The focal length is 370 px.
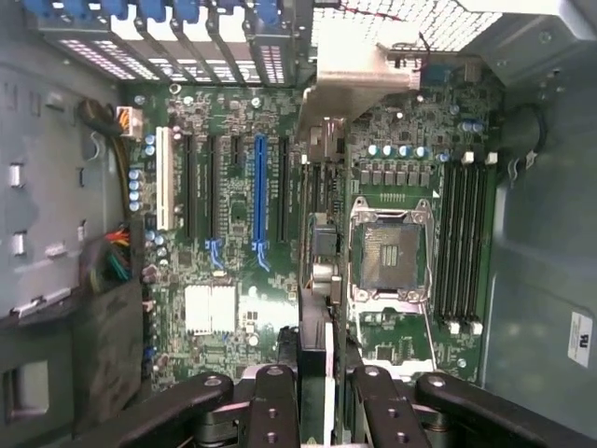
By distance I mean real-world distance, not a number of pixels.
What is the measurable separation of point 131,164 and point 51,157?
0.089 meters

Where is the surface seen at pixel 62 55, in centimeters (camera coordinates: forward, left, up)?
(23.6, 15.3, 11.2)

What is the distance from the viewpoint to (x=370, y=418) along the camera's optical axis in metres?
0.080

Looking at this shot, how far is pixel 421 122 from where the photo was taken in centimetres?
31.4

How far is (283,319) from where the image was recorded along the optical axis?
33.3 centimetres

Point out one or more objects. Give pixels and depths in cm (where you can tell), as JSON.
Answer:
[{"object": "CPU socket", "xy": [386, 257], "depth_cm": 32.5}, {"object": "gpu", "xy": [317, 279]}]

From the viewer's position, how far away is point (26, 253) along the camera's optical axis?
21.2cm

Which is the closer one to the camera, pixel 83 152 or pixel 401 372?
pixel 83 152

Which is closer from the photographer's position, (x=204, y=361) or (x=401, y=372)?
(x=401, y=372)

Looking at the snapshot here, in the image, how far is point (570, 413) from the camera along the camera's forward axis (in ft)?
0.723

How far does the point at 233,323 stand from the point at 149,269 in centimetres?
8.8

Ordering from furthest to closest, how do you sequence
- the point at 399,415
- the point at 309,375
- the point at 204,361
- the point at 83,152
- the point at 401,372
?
the point at 204,361 > the point at 401,372 > the point at 83,152 > the point at 309,375 > the point at 399,415

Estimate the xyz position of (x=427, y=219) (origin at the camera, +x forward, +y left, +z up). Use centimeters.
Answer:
(32.1, -11.4, 0.7)

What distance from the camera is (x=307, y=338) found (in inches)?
4.99

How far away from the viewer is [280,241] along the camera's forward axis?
317 mm

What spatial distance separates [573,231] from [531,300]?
6.5 cm

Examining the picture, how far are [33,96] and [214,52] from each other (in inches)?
4.34

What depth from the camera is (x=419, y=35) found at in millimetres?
243
